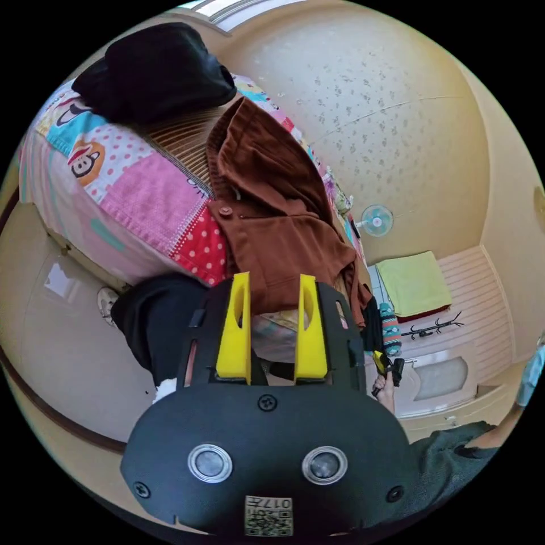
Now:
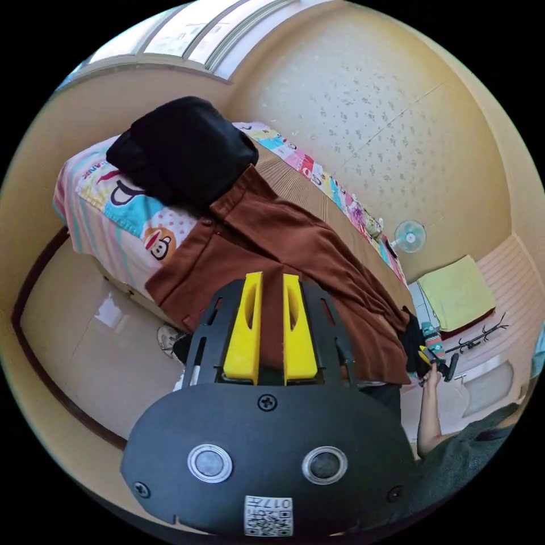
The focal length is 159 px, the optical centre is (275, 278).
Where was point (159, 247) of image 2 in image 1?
[83, 162]
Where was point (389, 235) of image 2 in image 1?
[356, 215]
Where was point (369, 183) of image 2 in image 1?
[346, 160]
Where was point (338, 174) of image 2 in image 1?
[316, 144]
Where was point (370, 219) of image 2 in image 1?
[340, 195]
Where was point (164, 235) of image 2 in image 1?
[94, 151]
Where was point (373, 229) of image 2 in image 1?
[342, 205]
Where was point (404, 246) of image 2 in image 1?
[369, 228]
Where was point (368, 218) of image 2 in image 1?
[338, 193]
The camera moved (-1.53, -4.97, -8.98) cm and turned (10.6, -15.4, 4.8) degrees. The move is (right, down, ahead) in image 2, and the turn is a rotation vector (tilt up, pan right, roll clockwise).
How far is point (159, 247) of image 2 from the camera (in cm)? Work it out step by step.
Same point in image 1: (83, 162)
Lens distortion: too large to triangulate
Depth by eye ≈ 25.6 cm
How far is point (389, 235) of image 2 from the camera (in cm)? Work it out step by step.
Same point in image 1: (356, 215)
Lens distortion: too large to triangulate
Depth by eye ≈ 185.0 cm
